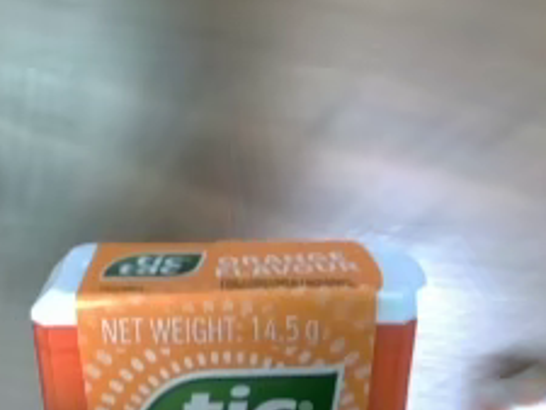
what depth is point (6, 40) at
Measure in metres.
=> 0.145 m
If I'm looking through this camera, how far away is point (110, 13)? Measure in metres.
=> 0.146 m
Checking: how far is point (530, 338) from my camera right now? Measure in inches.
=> 6.6 in
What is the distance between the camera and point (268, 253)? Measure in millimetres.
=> 82 mm
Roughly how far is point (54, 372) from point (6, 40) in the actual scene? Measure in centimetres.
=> 9.1 cm
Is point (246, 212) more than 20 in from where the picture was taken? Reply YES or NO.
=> NO
